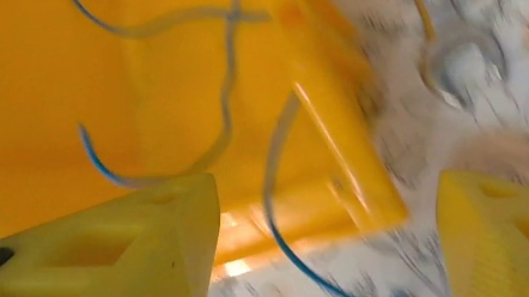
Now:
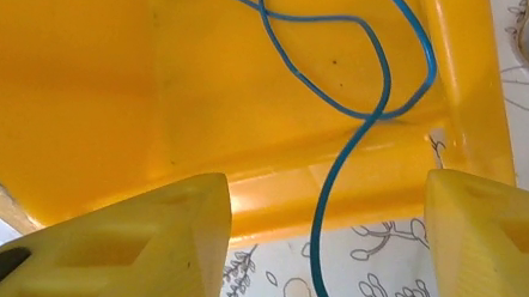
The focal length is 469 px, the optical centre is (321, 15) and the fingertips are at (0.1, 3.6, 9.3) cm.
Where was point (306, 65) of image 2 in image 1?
[247, 127]
